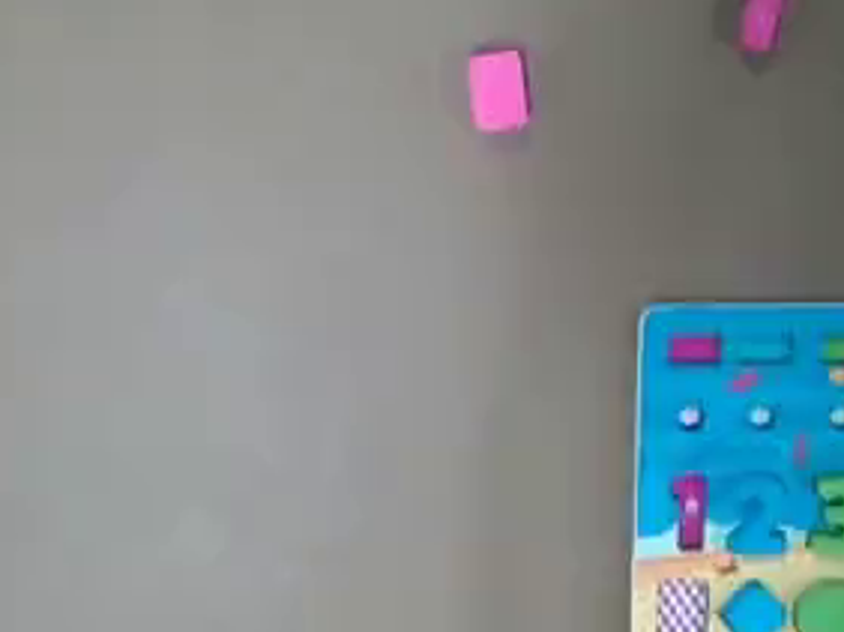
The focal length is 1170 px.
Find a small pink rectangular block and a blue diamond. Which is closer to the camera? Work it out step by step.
Small pink rectangular block: at (501, 82), depth ~ 50.2 cm
Blue diamond: at (752, 612), depth ~ 55.4 cm
Comparison: 50.2 < 55.4
Closer: small pink rectangular block
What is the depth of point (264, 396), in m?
0.548
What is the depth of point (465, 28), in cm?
50.8
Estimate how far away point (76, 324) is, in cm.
54.4
